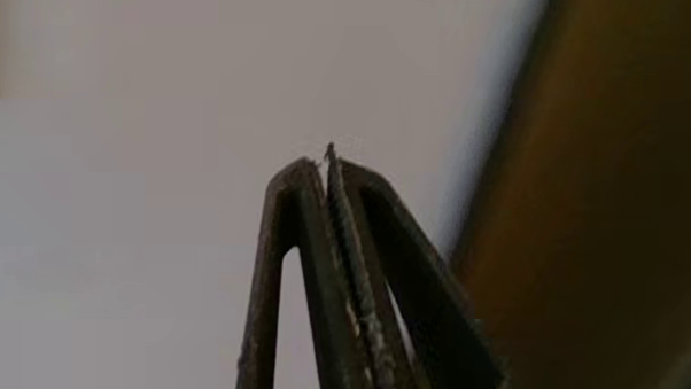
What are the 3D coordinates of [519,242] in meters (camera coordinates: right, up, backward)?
(0.097, -0.028, -0.445)

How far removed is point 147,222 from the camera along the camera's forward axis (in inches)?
13.88

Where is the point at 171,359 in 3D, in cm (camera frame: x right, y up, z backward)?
(-9.8, -9.4, -40.7)

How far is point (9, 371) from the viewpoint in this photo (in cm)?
37.7

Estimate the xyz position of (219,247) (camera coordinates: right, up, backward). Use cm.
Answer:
(-6.5, -2.7, -37.5)

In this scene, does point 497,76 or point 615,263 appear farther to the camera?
point 615,263

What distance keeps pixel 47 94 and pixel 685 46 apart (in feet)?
1.025

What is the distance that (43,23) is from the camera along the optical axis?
0.287 metres

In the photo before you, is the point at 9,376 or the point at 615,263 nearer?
the point at 9,376

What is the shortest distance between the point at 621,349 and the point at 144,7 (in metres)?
0.402

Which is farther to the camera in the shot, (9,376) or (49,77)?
(9,376)

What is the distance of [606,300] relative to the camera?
0.500 metres

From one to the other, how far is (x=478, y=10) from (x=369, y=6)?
0.052m

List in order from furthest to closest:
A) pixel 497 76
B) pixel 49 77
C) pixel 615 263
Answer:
pixel 615 263
pixel 497 76
pixel 49 77

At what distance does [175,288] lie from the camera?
1.246 ft

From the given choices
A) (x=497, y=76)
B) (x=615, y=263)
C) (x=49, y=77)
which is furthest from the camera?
(x=615, y=263)

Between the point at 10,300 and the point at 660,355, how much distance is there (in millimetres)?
439

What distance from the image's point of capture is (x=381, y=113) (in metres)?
0.360

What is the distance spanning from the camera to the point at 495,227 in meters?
0.431

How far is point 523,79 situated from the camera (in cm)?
37.9

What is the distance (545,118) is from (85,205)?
235 mm

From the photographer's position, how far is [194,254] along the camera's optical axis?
0.372 meters

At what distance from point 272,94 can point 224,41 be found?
3.5 cm
